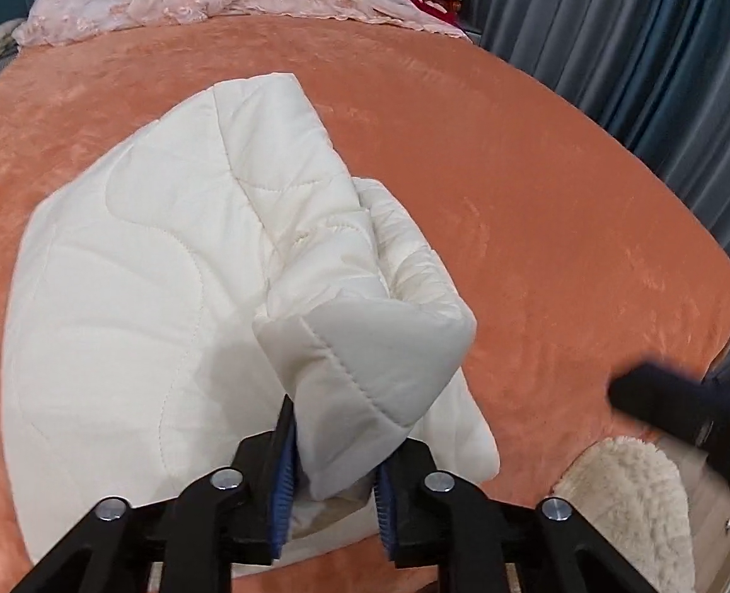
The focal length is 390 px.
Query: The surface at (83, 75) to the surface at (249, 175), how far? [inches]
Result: 32.6 inches.
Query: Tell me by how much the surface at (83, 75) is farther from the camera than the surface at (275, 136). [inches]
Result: 16.5 inches.
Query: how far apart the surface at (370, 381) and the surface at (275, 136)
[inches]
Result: 5.0 inches.
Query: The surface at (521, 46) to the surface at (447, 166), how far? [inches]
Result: 64.5 inches.
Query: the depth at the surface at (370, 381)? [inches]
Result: 3.6 inches.
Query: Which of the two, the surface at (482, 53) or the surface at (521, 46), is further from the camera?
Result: The surface at (521, 46).
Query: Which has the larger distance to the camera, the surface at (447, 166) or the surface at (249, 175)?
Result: The surface at (447, 166).
